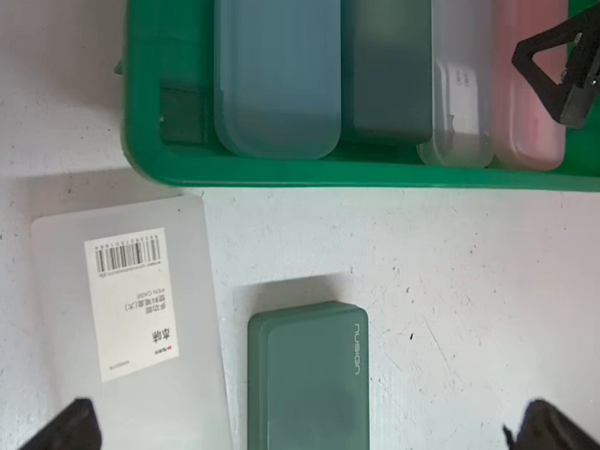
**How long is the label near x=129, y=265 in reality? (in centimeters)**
5.5

